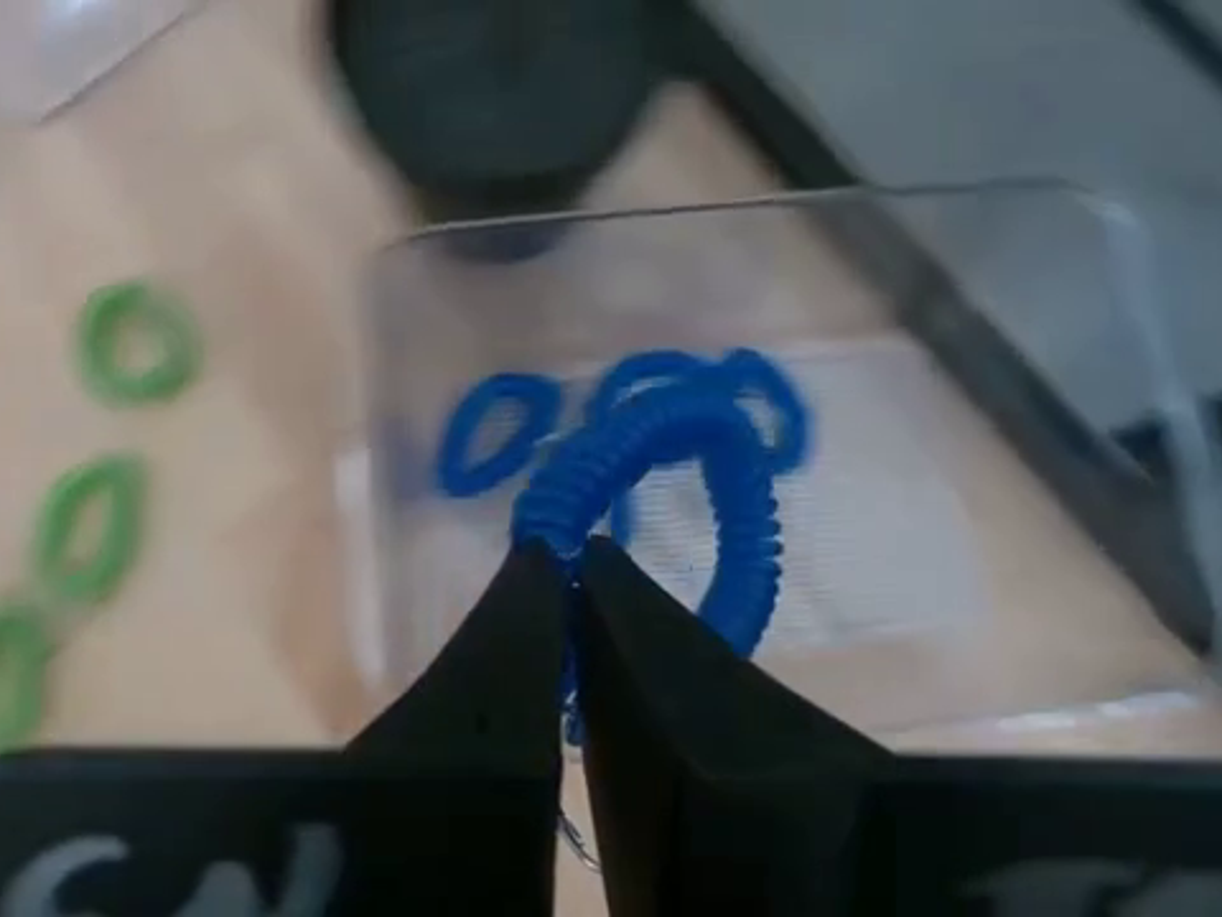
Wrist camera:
Q1. Width of the green keychain at (x=113, y=480) greater than 0.016 m?
A) Yes B) No
A1. A)

Q2. How far does the camera sit from the green keychain at (x=113, y=480)?
A) 0.34 m B) 0.55 m
A2. A)

